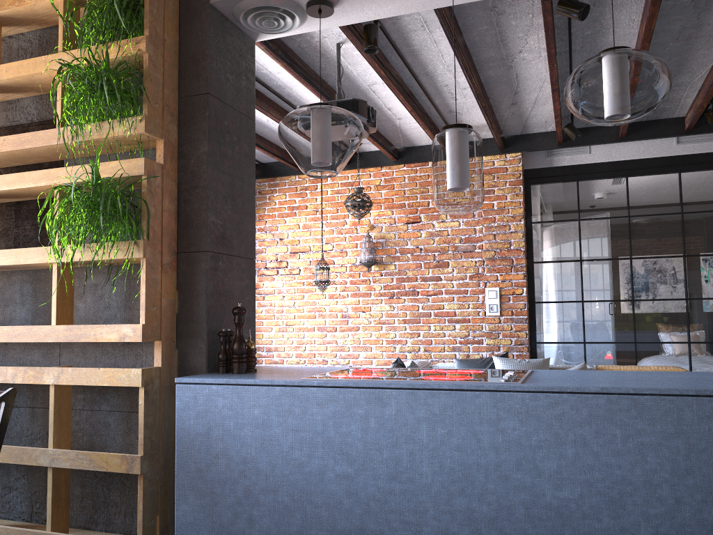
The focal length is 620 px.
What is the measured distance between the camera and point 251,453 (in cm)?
219

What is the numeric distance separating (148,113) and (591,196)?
438cm

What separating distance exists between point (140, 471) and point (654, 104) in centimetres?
231

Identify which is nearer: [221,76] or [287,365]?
[221,76]

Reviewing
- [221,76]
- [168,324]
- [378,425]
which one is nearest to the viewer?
[378,425]

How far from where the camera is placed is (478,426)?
194 centimetres

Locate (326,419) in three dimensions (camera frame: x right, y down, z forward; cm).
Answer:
(-10, 51, 211)

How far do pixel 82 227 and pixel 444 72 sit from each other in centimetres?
281

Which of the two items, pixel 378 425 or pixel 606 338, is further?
pixel 606 338

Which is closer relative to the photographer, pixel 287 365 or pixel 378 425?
pixel 378 425

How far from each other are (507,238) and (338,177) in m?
1.82

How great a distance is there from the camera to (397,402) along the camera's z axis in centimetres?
203

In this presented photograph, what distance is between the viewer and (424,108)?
16.2 feet

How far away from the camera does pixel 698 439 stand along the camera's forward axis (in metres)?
1.73

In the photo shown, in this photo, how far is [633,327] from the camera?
547 centimetres

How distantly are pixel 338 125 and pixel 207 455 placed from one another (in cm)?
136

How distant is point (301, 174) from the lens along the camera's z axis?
6.42 m

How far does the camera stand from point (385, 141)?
570 cm

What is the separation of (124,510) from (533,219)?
4431mm

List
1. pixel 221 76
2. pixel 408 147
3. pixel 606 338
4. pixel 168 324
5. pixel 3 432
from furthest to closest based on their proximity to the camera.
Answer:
1. pixel 408 147
2. pixel 606 338
3. pixel 221 76
4. pixel 168 324
5. pixel 3 432

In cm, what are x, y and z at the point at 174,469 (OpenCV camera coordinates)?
(-75, 81, 253)

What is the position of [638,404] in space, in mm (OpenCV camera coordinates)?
(818, 385, 1789)

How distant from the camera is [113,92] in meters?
2.43
